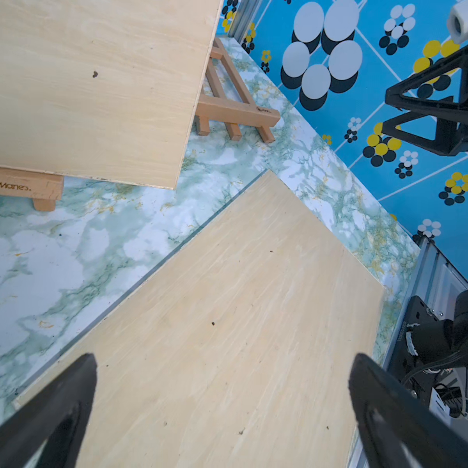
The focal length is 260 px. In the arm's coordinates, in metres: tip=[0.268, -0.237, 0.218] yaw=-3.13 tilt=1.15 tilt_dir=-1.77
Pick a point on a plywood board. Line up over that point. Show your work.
Plywood board: pixel (224, 350)
Where the gripper would land: (126, 403)
Error right in the image ≈ 0.101 m
Error up in the image ≈ 0.051 m
Image right, in the arm's axes = (cos(yaw), sin(yaw)) = (cos(-3.13), sin(-3.13)) = (-1.000, -0.012)
Image up, in the arm's axes = (-sin(yaw), cos(yaw)) = (0.012, -1.000)
Move = error right × image right + error up × image up = 0.101 × (-1.000, -0.012) + 0.051 × (0.012, -1.000) = (-0.100, -0.052) m
New position = tip + move = (0.268, -0.237) + (-0.100, -0.052) = (0.168, -0.289) m
Distance to move = √((-0.100)² + (-0.052)²) = 0.113 m
Lined up to begin with (within 0.02 m)? 0.113 ≥ 0.02, so no
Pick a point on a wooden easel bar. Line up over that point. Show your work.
Wooden easel bar: pixel (1, 181)
Where the gripper would land: (126, 403)
Error right in the image ≈ -0.150 m
Error up in the image ≈ 0.153 m
Image right, in the arm's axes = (cos(yaw), sin(yaw)) = (cos(-3.13), sin(-3.13)) = (-1.000, -0.012)
Image up, in the arm's axes = (-sin(yaw), cos(yaw)) = (0.012, -1.000)
Move = error right × image right + error up × image up = -0.150 × (-1.000, -0.012) + 0.153 × (0.012, -1.000) = (0.152, -0.151) m
New position = tip + move = (0.268, -0.237) + (0.152, -0.151) = (0.420, -0.388) m
Distance to move = √(0.152² + (-0.151)²) = 0.214 m
Lined up to begin with (within 0.02 m)? 0.214 ≥ 0.02, so no
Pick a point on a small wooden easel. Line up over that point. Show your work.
Small wooden easel: pixel (217, 108)
Where the gripper would land: (126, 403)
Error right in the image ≈ 0.067 m
Error up in the image ≈ 0.406 m
Image right, in the arm's axes = (cos(yaw), sin(yaw)) = (cos(-3.13), sin(-3.13)) = (-1.000, -0.012)
Image up, in the arm's axes = (-sin(yaw), cos(yaw)) = (0.012, -1.000)
Move = error right × image right + error up × image up = 0.067 × (-1.000, -0.012) + 0.406 × (0.012, -1.000) = (-0.062, -0.407) m
New position = tip + move = (0.268, -0.237) + (-0.062, -0.407) = (0.206, -0.644) m
Distance to move = √((-0.062)² + (-0.407)²) = 0.412 m
Lined up to begin with (within 0.02 m)? 0.412 ≥ 0.02, so no
